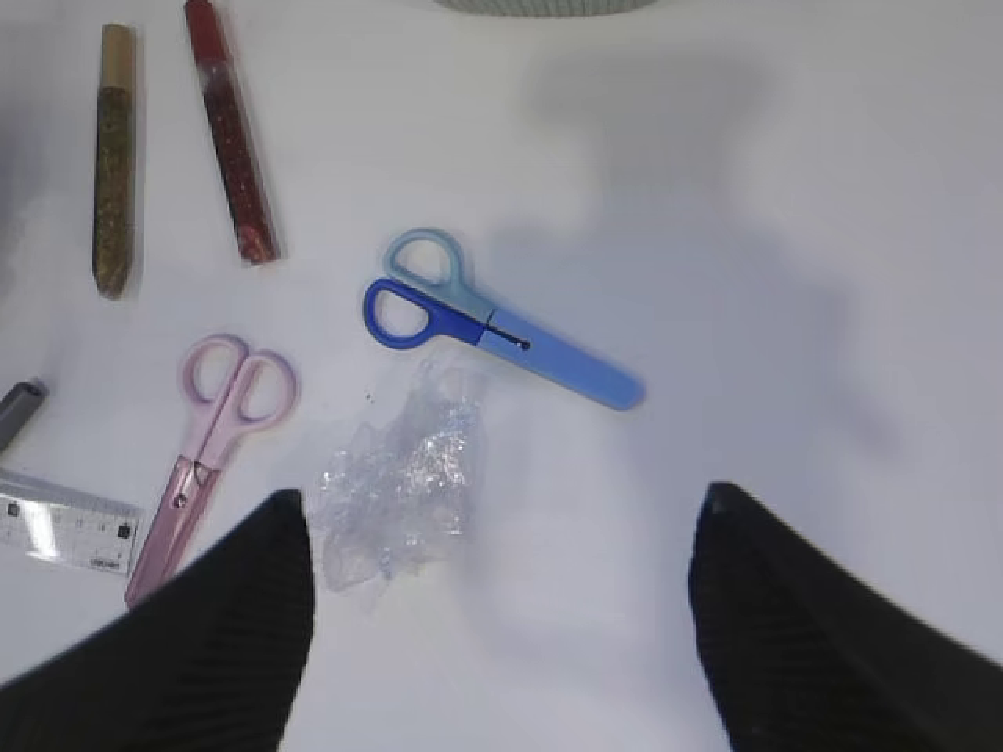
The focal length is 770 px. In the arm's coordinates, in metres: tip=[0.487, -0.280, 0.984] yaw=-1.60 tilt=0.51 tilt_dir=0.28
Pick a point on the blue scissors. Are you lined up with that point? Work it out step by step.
Blue scissors: pixel (464, 317)
Spot straight below the gripper: (568, 433)
Offset right in the image: about -0.041 m
Offset up in the image: about 0.049 m
Image right, in the arm's axes = (cos(yaw), sin(yaw)) = (cos(-1.60), sin(-1.60)) = (-0.029, -1.000)
Image up, in the arm's axes = (-sin(yaw), cos(yaw)) = (1.000, -0.029)
Move = offset right * image right + offset up * image up = -0.041 * (-0.029, -1.000) + 0.049 * (1.000, -0.029) = (0.050, 0.040) m
Goal = tip + move = (0.487, -0.280) + (0.050, 0.040) = (0.537, -0.240) m
Length of the move = sqrt(0.050^2 + 0.040^2) = 0.064 m
Lined up (within 0.02 m)? 0.064 >= 0.02, so no
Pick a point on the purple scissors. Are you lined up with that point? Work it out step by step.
Purple scissors: pixel (221, 422)
Spot straight below the gripper: (568, 433)
Offset right in the image: about -0.147 m
Offset up in the image: about 0.006 m
Image right, in the arm's axes = (cos(yaw), sin(yaw)) = (cos(-1.60), sin(-1.60)) = (-0.029, -1.000)
Image up, in the arm's axes = (-sin(yaw), cos(yaw)) = (1.000, -0.029)
Move = offset right * image right + offset up * image up = -0.147 * (-0.029, -1.000) + 0.006 * (1.000, -0.029) = (0.010, 0.147) m
Goal = tip + move = (0.487, -0.280) + (0.010, 0.147) = (0.497, -0.133) m
Length of the move = sqrt(0.010^2 + 0.147^2) = 0.147 m
Lined up (within 0.02 m)? 0.147 >= 0.02, so no
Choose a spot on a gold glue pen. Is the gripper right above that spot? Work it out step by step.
Gold glue pen: pixel (116, 152)
Spot straight below the gripper: (568, 433)
Offset right in the image: about -0.202 m
Offset up in the image: about 0.127 m
Image right, in the arm's axes = (cos(yaw), sin(yaw)) = (cos(-1.60), sin(-1.60)) = (-0.029, -1.000)
Image up, in the arm's axes = (-sin(yaw), cos(yaw)) = (1.000, -0.029)
Move = offset right * image right + offset up * image up = -0.202 * (-0.029, -1.000) + 0.127 * (1.000, -0.029) = (0.133, 0.198) m
Goal = tip + move = (0.487, -0.280) + (0.133, 0.198) = (0.620, -0.082) m
Length of the move = sqrt(0.133^2 + 0.198^2) = 0.239 m
Lined up (within 0.02 m)? 0.239 >= 0.02, so no
